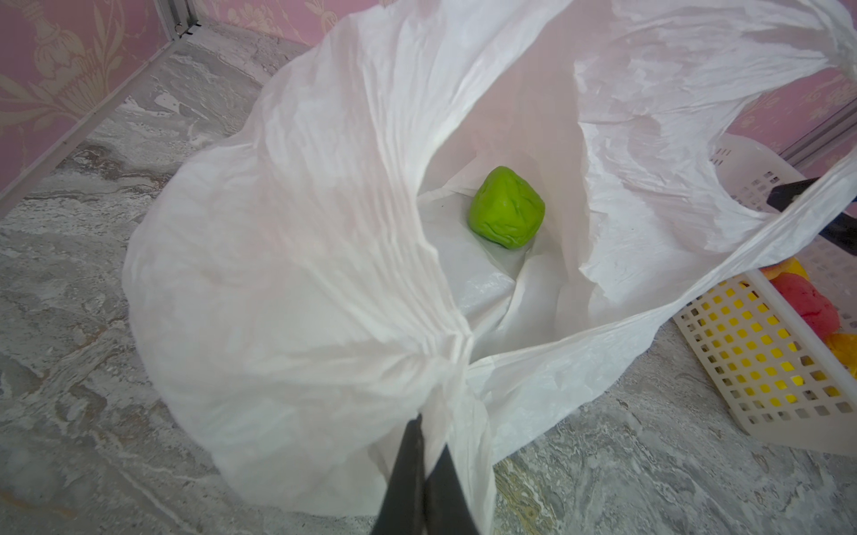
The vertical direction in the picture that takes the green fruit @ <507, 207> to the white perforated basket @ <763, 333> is down.
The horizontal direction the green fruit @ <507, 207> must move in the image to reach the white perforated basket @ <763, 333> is right.
